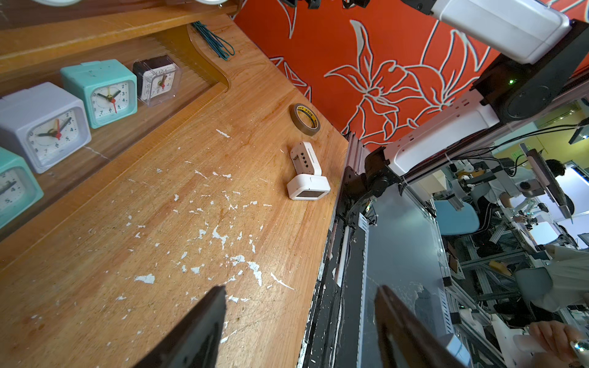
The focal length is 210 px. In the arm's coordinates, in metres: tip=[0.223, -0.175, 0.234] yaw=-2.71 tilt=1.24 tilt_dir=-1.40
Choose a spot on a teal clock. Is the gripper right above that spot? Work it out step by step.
Teal clock: pixel (101, 82)
Where the gripper would land: (183, 331)
Offset right in the picture ~ -0.170 m
Offset up in the picture ~ 0.199 m
Picture right, in the arm's axes = (cos(yaw), sin(yaw)) = (cos(-2.71), sin(-2.71)) = (-0.908, -0.418)
Picture up, in the arm's axes = (-sin(yaw), cos(yaw)) = (0.418, -0.908)
Move = offset right * picture right + offset up * picture up = -0.170 * (-0.908, -0.418) + 0.199 * (0.418, -0.908) = (0.238, -0.110) m
Goal = tip + move = (0.223, -0.175) + (0.238, -0.110) = (0.461, -0.285) m
Length of the move = sqrt(0.238**2 + (-0.110)**2) = 0.262 m
Lined up (within 0.02 m)? 0.262 >= 0.02, so no
